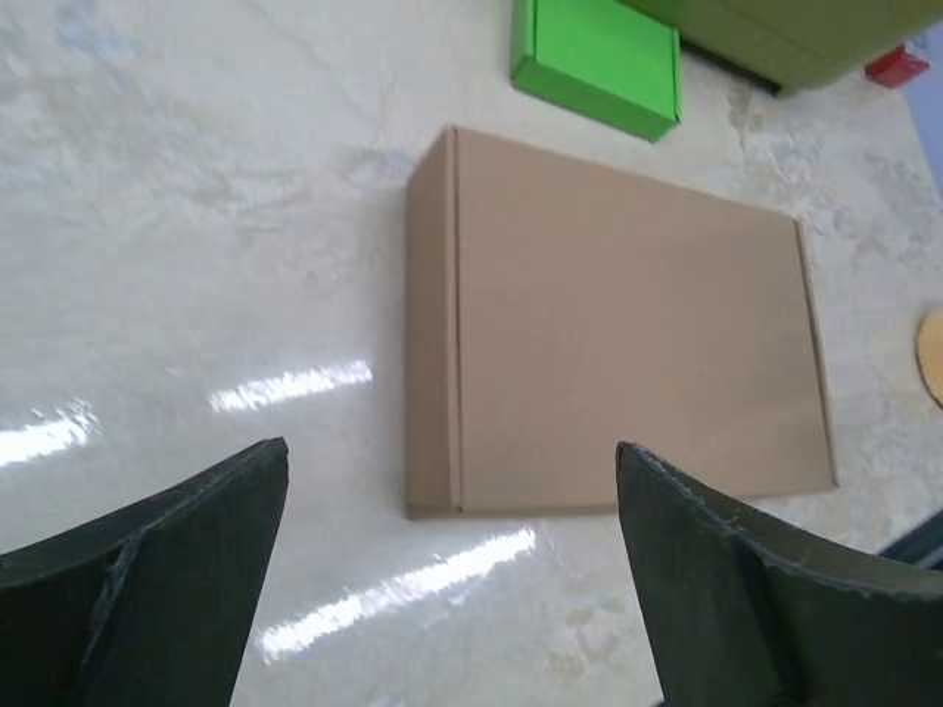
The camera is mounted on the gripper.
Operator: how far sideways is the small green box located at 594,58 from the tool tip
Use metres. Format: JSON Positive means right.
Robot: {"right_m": 0.087}
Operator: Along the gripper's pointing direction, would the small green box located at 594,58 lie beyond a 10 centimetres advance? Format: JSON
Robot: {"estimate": true}
